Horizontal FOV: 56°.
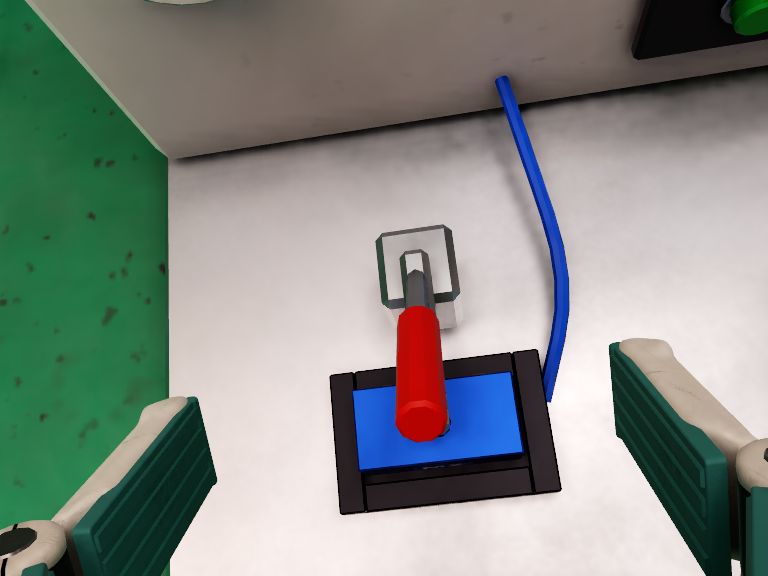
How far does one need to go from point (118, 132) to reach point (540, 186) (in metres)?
0.309

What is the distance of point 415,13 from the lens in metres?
0.354

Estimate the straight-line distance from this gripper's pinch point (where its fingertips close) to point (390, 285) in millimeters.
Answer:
199

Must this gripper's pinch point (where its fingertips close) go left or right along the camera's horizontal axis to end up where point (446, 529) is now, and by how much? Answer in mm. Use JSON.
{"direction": "right", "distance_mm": 28}

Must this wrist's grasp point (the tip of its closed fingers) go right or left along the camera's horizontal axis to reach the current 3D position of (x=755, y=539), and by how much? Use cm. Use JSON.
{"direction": "right", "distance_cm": 4.5}

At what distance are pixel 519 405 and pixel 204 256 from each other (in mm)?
211

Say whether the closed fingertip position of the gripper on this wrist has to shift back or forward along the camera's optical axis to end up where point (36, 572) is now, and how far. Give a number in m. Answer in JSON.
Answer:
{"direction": "back", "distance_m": 0.052}

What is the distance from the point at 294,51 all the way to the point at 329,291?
0.452ft

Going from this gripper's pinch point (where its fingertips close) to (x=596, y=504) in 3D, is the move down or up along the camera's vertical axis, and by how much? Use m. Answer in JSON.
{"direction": "down", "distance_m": 0.077}

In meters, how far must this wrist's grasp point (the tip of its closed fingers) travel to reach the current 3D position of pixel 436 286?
0.197

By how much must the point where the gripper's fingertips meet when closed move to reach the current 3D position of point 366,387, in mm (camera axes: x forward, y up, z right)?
(224, -19, -14)

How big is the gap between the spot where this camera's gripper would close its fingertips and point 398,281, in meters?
0.200

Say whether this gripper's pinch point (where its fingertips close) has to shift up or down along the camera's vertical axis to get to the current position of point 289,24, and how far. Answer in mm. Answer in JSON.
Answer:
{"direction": "up", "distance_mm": 163}

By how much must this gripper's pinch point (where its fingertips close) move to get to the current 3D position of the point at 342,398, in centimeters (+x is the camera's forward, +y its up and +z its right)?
(22.3, -2.5, -2.7)

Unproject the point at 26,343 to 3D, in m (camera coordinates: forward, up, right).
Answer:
(0.481, -0.037, -0.237)

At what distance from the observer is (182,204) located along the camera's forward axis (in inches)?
18.21

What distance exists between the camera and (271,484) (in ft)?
1.316

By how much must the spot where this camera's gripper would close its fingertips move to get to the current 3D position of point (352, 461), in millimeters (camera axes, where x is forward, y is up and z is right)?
(212, -56, -21)

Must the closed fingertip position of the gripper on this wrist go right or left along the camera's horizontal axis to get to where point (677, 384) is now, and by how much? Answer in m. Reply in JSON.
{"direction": "right", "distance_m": 0.054}

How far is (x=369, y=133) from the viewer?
1.510 feet
